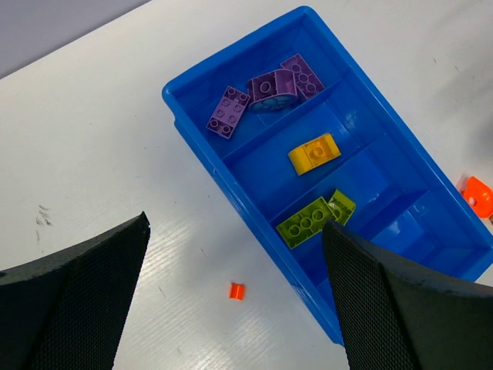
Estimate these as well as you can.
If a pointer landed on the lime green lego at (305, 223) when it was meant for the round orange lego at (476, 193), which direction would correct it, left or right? Right.
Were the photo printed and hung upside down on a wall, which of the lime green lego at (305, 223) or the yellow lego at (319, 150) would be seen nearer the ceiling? The lime green lego.
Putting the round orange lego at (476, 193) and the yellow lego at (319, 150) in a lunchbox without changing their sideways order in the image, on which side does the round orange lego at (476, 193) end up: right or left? Right.
